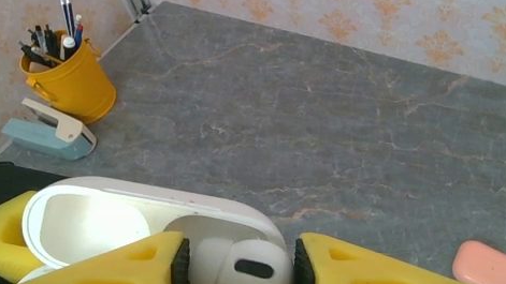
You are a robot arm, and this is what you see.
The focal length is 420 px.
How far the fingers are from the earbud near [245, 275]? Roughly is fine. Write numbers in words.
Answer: eight millimetres
